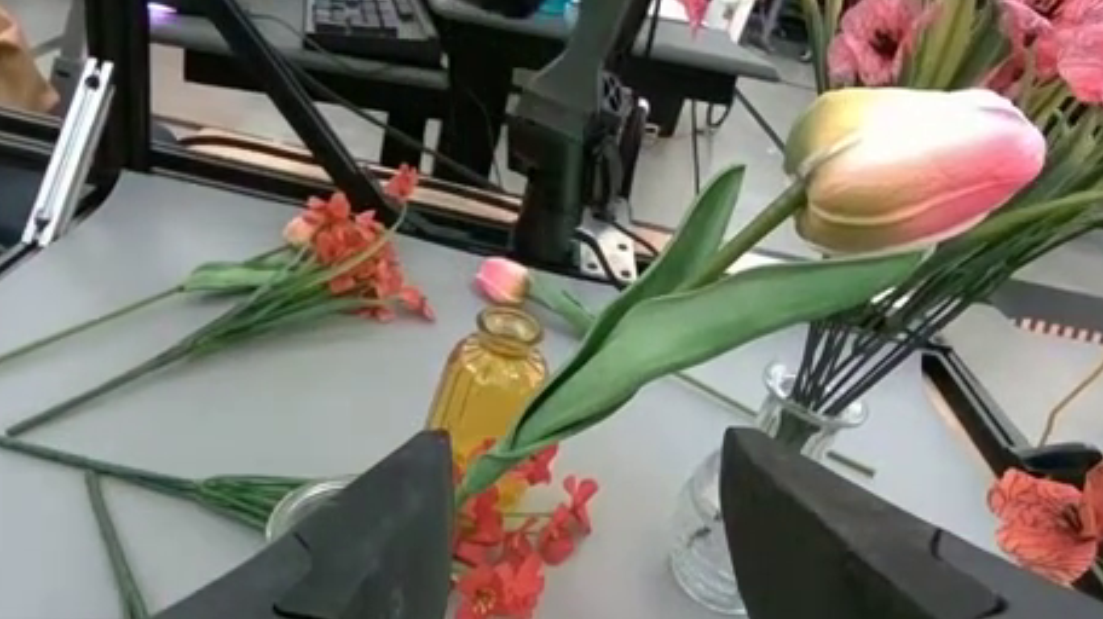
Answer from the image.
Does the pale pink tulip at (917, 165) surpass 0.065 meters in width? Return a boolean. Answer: False
